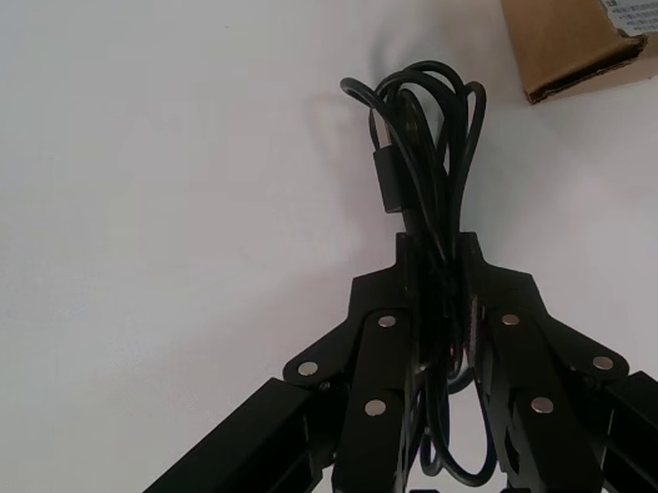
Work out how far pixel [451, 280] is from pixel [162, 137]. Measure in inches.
It comes to 3.7 inches.
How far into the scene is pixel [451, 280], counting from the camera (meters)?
It's about 0.144 meters away.
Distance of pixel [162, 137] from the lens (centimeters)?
16.8 centimeters, roughly.
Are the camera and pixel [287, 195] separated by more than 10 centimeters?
yes
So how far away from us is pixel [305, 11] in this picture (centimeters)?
Looks like 18.0 centimeters.
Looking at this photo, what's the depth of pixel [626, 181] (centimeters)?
That's 21.7 centimeters.
